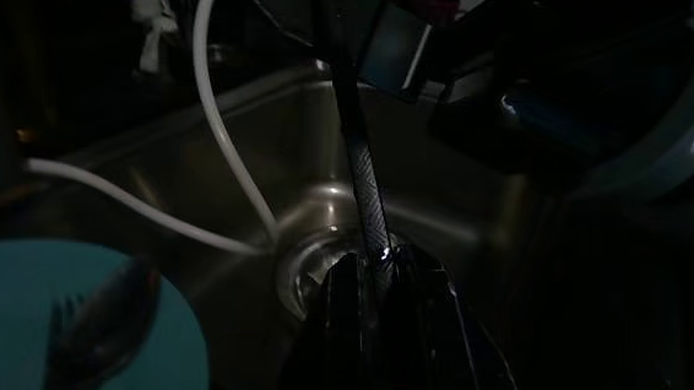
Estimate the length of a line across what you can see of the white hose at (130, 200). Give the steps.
Actual size ~ 20.9 cm
Endpoints: (30, 159), (260, 254)
Size in pixels = sqrt((260 - 30)**2 + (254 - 159)**2) = 249 px
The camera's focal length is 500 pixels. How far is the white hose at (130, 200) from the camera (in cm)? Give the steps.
Distance from the camera = focal length * actual size / size in pixels = 500 * 20.9 / 249 = 42.0 cm
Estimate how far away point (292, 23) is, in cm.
13.0
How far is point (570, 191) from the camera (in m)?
0.13
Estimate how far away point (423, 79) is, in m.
0.15
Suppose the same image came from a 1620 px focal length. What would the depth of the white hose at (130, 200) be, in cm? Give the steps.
Distance from the camera = focal length * actual size / size in pixels = 1620 * 20.9 / 249 = 136.0 cm
